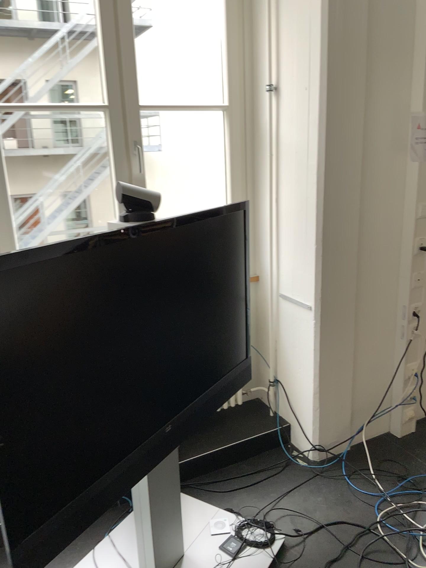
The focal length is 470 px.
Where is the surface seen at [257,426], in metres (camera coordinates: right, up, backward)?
(0.25, -0.83, -2.65)

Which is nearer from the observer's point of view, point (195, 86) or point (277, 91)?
point (277, 91)

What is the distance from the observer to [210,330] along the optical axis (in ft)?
6.21

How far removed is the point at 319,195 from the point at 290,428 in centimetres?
133

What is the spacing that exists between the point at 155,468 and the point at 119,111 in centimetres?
154

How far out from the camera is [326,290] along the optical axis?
230cm

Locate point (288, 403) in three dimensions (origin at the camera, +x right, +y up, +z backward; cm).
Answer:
(43, -71, -268)

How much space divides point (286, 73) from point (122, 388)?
1.63m

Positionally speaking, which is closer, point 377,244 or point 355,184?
point 355,184

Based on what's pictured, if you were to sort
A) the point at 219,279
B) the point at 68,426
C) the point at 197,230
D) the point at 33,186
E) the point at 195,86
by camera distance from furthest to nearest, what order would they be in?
1. the point at 195,86
2. the point at 33,186
3. the point at 219,279
4. the point at 197,230
5. the point at 68,426

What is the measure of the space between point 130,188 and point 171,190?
161 cm

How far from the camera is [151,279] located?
1.53m

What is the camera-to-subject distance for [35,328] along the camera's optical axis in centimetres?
116

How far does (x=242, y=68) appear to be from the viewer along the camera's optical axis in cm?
245

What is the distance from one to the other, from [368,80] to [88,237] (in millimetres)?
1553

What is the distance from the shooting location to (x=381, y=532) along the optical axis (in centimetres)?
203

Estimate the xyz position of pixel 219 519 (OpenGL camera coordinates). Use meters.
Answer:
(0.03, -1.06, -2.09)

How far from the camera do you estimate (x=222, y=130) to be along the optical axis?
2893 millimetres

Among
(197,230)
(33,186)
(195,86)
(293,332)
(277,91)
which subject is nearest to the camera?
(197,230)

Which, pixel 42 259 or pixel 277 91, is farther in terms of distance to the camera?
pixel 277 91

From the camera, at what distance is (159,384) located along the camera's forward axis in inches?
64.5

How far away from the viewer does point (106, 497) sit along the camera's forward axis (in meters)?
1.44

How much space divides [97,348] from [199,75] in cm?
207
